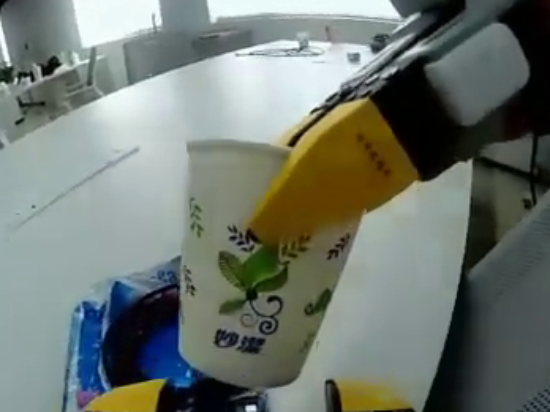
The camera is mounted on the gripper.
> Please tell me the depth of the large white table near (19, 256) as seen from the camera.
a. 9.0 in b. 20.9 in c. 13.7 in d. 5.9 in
c.
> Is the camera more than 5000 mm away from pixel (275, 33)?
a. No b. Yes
a.
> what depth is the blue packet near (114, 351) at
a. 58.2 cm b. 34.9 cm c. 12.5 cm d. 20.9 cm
d.
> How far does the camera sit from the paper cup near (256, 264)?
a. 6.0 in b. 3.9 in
b.
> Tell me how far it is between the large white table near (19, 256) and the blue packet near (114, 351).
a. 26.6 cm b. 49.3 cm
a.
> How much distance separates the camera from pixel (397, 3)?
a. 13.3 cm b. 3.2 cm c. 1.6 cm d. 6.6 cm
a.
